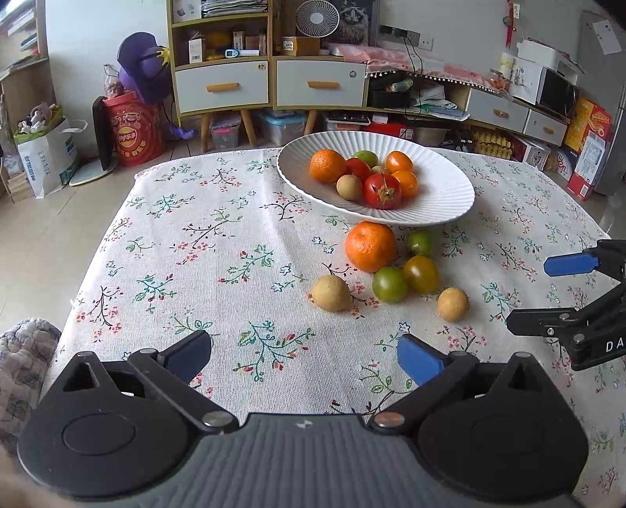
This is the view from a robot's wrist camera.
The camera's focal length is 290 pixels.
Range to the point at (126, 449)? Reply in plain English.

Roughly 43 millimetres from the viewpoint.

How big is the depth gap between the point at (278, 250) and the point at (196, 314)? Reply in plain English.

About 47 millimetres further away.

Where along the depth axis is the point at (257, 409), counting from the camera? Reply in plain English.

Close to 155 millimetres.

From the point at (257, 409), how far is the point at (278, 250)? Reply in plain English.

Around 135 millimetres.

